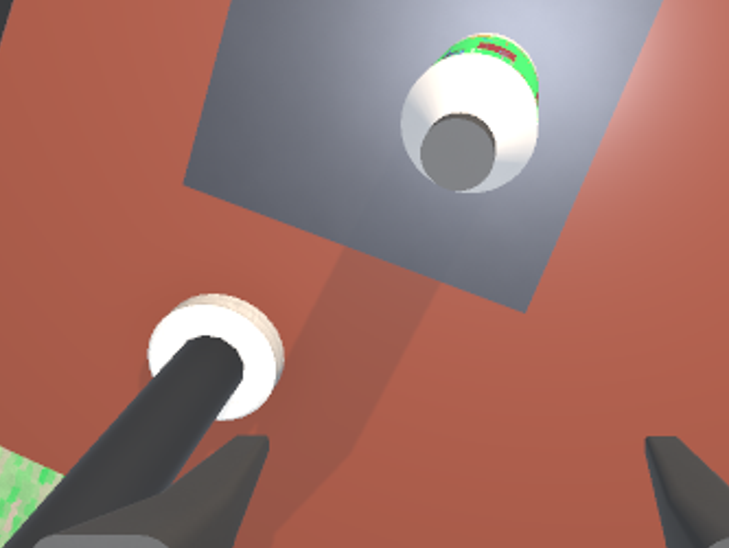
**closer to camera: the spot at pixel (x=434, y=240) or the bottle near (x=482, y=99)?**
the bottle near (x=482, y=99)

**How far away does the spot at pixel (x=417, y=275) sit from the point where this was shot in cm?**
about 52.2 centimetres

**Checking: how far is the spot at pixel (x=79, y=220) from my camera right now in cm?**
about 55.9 centimetres

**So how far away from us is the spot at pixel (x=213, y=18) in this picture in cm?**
about 48.4 centimetres

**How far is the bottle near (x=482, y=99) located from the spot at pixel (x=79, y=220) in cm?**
about 34.0 centimetres

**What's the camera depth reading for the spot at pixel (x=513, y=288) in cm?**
about 51.0 centimetres

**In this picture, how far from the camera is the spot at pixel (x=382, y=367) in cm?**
about 55.5 centimetres

